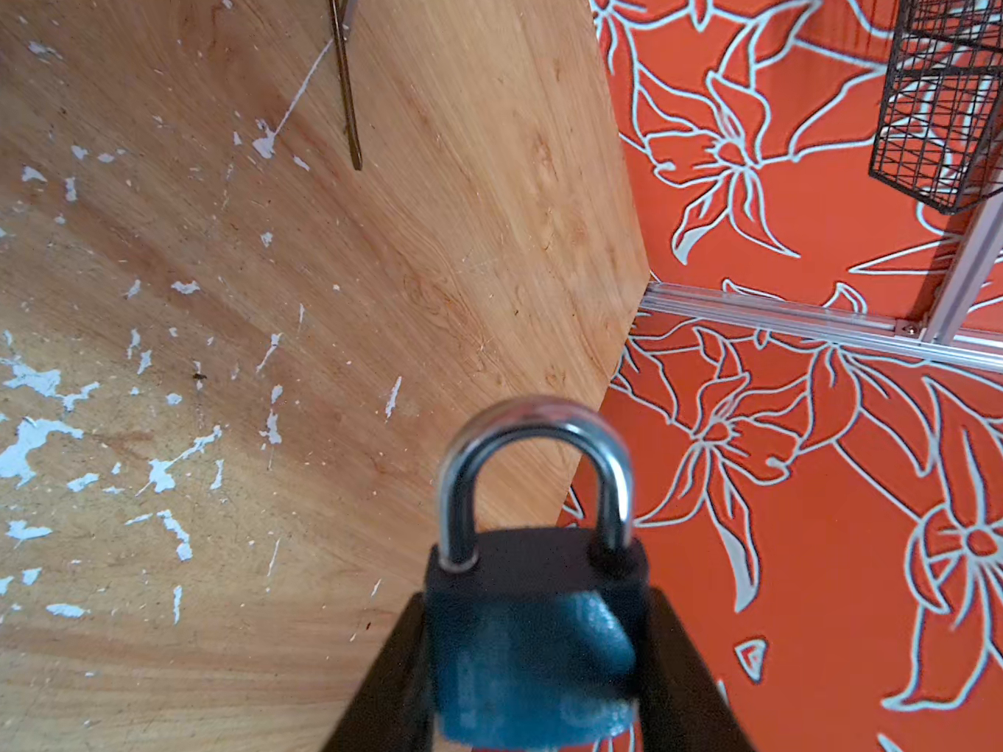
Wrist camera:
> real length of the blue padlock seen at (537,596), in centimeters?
6 centimeters
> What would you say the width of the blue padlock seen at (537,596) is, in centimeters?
4 centimeters
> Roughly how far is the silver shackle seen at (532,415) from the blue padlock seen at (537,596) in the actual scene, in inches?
1 inch
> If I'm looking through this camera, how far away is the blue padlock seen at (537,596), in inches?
3 inches
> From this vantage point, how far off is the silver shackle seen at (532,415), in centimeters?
7 centimeters
